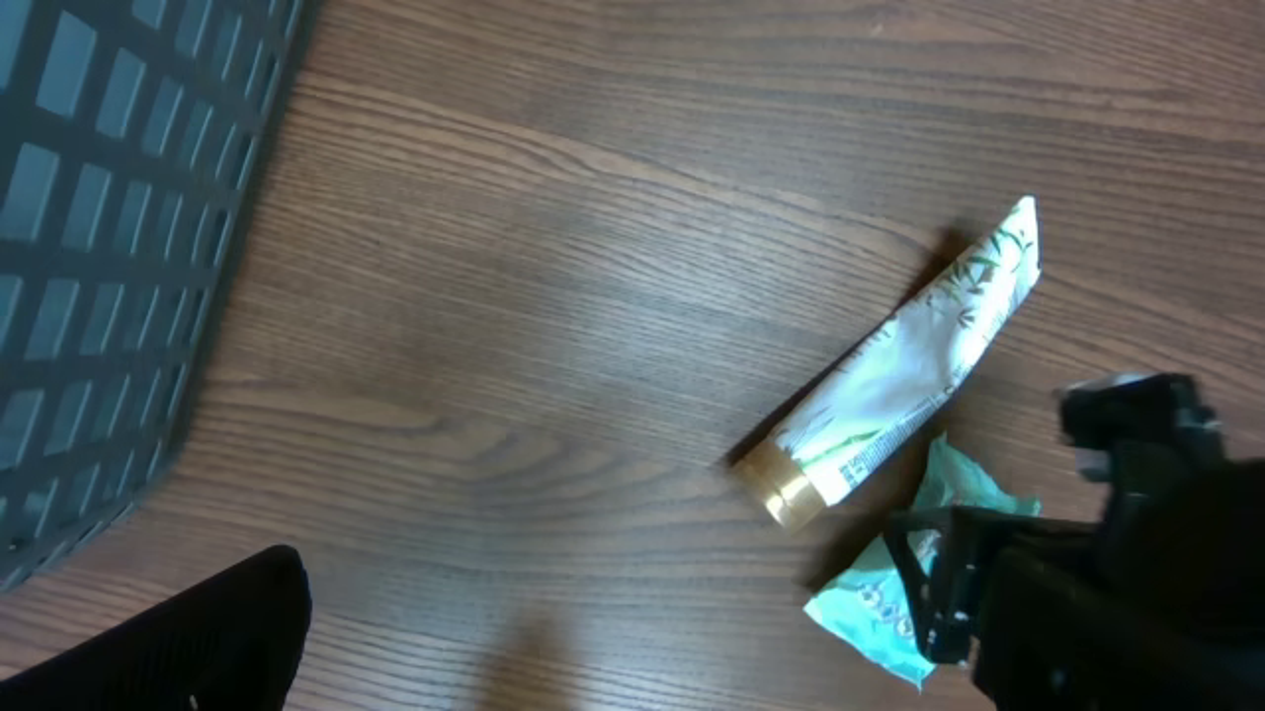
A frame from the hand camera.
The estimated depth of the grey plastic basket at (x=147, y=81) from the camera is 21.4 cm.
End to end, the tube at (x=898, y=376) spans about 19.7 cm.
